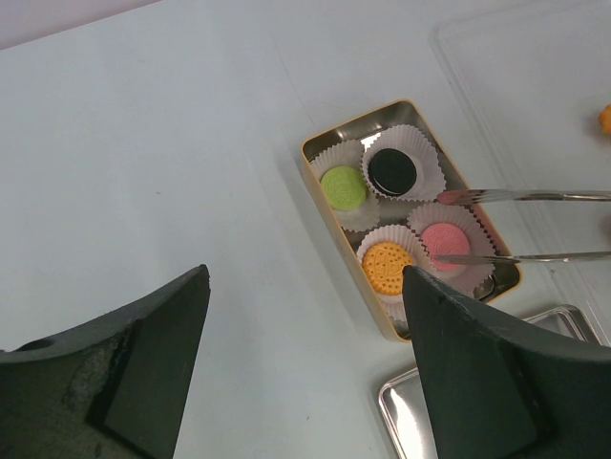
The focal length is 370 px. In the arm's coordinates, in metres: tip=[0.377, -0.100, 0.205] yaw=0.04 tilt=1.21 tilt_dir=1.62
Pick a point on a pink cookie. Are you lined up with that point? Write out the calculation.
Pink cookie: pixel (447, 238)
Where the gripper would land if lowered straight down: (314, 322)
Error right in the image ≈ 0.121 m
Error up in the image ≈ 0.071 m
Image right, in the arm's axes = (cos(yaw), sin(yaw)) = (cos(0.04), sin(0.04)) = (0.999, 0.040)
Image up, in the arm's axes = (-sin(yaw), cos(yaw)) = (-0.040, 0.999)
Move = error right × image right + error up × image up = 0.121 × (0.999, 0.040) + 0.071 × (-0.040, 0.999) = (0.118, 0.076) m
Goal = tip + move = (0.377, -0.100) + (0.118, 0.076) = (0.495, -0.024) m
Length of the move = √(0.118² + 0.076²) = 0.140 m
Lined up (within 0.02 m)? 0.140 ≥ 0.02, so no
